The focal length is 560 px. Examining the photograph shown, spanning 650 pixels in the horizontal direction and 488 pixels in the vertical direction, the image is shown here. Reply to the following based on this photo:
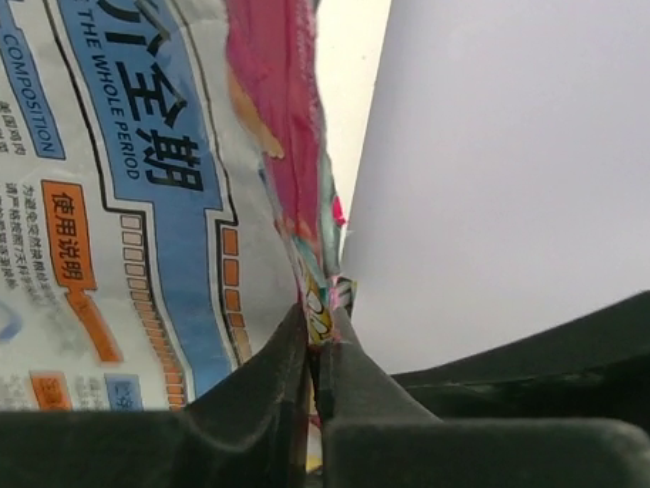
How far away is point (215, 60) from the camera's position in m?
0.11

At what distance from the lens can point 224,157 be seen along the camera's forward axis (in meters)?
0.13

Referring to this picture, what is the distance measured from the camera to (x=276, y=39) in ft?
0.34

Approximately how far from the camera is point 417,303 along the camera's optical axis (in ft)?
2.72

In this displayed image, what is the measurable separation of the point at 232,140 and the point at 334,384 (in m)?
0.06

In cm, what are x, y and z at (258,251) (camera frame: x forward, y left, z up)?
(14.6, 1.7, -0.2)

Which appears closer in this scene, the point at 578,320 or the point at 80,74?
the point at 80,74

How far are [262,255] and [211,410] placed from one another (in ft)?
0.23

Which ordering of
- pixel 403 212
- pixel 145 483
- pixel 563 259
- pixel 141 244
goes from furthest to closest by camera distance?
pixel 403 212 > pixel 563 259 > pixel 141 244 > pixel 145 483

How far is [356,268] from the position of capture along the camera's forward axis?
0.87 m

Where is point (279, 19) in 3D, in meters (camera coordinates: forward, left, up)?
(0.100, 0.008, 0.040)

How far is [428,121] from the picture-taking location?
30.14 inches

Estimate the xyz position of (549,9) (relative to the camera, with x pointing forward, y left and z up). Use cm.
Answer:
(66.7, -27.4, 28.6)

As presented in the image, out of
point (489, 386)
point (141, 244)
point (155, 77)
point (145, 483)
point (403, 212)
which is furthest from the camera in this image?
point (403, 212)

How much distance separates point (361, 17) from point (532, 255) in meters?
0.38

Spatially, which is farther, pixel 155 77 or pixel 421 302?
pixel 421 302

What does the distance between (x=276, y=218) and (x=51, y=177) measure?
57mm

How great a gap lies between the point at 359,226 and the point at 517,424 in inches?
32.13

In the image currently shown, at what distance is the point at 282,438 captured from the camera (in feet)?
0.22

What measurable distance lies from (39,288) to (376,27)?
63.4 cm

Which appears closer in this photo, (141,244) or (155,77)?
(155,77)

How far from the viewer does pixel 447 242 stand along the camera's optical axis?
0.79 meters

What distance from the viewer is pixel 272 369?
0.10m
